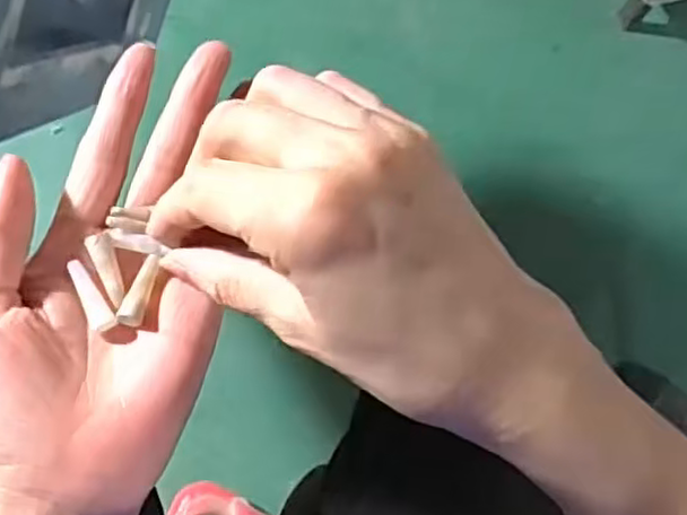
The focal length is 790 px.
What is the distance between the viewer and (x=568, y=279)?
1.227 m

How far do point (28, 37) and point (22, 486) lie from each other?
0.355 metres

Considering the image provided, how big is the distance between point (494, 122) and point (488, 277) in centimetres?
111.8

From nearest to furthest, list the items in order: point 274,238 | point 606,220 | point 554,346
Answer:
point 274,238 → point 554,346 → point 606,220

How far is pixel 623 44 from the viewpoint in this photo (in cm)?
137.0

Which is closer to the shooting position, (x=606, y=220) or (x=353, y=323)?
(x=353, y=323)

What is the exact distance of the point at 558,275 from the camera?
4.102ft

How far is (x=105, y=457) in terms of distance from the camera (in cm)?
23.4

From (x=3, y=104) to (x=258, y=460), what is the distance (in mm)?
775

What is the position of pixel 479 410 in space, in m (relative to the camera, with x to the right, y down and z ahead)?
(0.037, 0.042, 0.222)

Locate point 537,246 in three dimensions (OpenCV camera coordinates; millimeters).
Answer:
(300, -15, 1288)

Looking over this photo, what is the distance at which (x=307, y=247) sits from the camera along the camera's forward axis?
0.663 ft

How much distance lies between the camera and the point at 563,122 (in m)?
1.303

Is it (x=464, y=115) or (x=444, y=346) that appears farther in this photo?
(x=464, y=115)

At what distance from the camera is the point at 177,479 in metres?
1.078

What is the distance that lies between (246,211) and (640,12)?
129.8cm

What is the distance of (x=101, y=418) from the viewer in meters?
0.235

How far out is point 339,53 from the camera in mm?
1328

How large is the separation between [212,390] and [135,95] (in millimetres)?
858

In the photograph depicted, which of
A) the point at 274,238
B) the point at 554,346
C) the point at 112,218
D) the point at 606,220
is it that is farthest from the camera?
the point at 606,220

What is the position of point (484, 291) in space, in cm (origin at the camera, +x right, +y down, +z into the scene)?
(3.8, 1.0, 22.5)

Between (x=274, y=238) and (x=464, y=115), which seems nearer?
(x=274, y=238)
